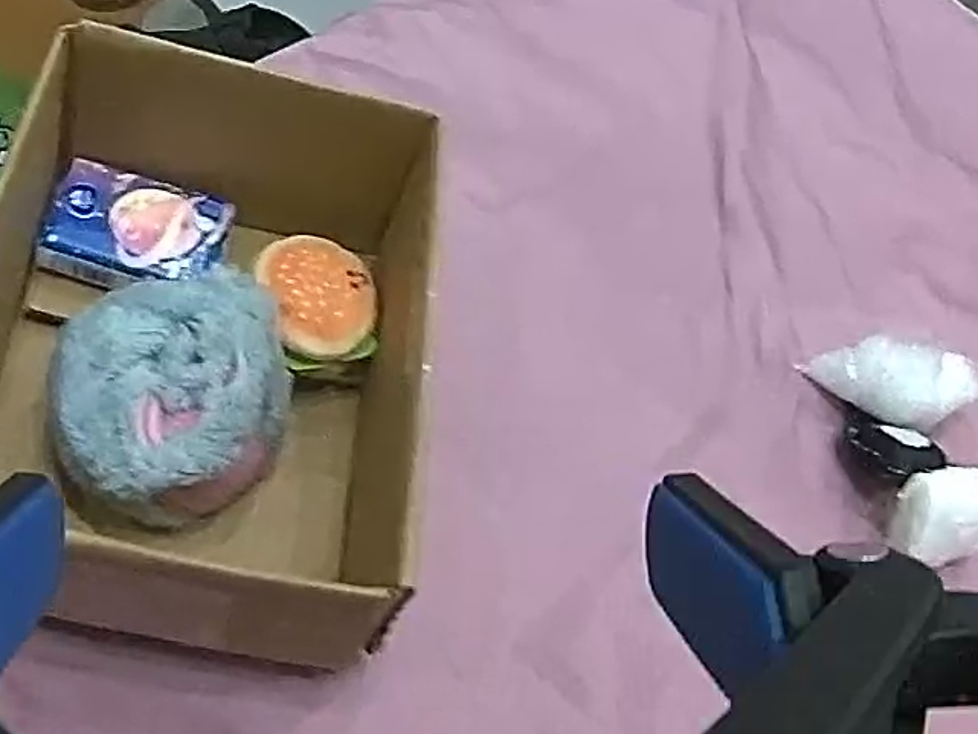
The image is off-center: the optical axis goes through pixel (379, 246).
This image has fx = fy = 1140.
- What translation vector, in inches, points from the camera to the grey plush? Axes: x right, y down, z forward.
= (-2.5, 2.2, 14.4)
